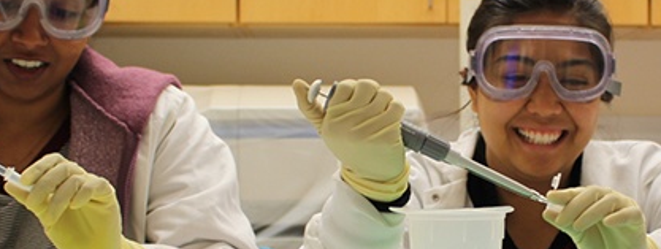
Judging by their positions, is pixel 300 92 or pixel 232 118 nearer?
pixel 300 92

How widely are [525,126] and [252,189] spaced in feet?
3.99

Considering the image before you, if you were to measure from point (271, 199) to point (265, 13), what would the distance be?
55 cm

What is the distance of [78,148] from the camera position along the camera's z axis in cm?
191

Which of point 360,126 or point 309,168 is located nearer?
point 360,126

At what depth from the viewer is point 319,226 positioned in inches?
63.2

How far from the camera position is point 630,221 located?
4.64 ft

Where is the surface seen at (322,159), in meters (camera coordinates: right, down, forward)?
(-0.02, 0.08, 2.89)

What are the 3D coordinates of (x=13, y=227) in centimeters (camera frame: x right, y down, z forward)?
(-46, 15, 189)

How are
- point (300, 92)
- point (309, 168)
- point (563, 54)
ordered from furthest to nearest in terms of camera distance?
1. point (309, 168)
2. point (563, 54)
3. point (300, 92)

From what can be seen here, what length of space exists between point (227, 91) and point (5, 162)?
1.16m

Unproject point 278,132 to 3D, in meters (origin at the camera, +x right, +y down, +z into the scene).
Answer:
(-0.12, 0.02, 2.91)

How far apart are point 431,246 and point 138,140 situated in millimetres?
849

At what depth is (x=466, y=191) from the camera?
1.89 m

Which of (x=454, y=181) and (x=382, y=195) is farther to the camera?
(x=454, y=181)

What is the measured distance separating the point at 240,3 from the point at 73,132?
4.41ft

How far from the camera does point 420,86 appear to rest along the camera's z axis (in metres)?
3.53

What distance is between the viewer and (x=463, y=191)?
6.16ft

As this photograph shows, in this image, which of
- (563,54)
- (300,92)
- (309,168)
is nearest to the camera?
(300,92)

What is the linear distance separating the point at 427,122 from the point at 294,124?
0.34 metres

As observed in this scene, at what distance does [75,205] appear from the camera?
139cm

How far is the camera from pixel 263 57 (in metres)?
3.54

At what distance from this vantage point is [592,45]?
69.6 inches
